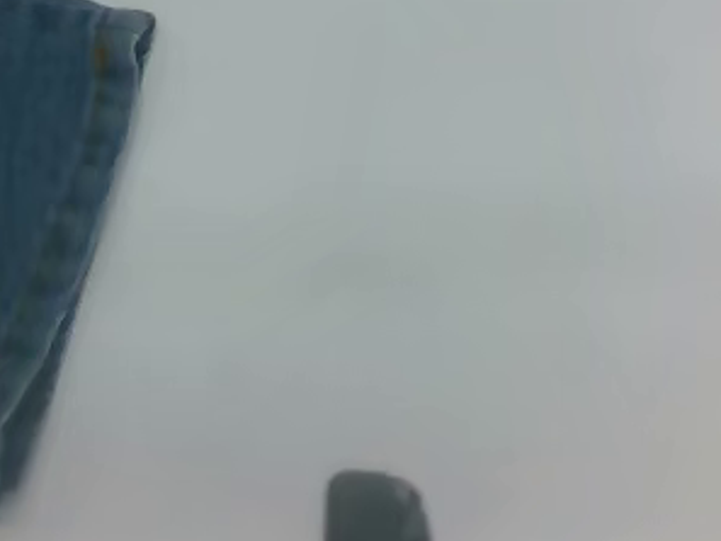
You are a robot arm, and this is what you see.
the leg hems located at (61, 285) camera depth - 45.1 centimetres
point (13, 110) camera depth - 48.6 centimetres
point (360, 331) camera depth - 44.9 centimetres
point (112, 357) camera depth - 44.2 centimetres
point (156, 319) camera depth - 44.9 centimetres
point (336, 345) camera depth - 44.6 centimetres
